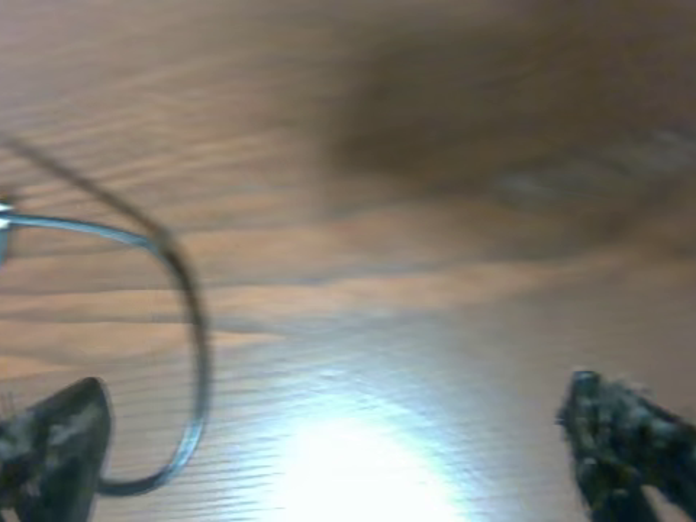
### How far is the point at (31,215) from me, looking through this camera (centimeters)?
around 21.5 cm

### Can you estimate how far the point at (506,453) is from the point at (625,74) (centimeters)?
around 15.1 cm

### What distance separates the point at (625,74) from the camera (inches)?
around 7.0 in

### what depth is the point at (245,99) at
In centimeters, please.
around 19.9 cm

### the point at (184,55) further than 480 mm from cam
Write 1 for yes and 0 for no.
0

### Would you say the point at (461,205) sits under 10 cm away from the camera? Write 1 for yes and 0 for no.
0

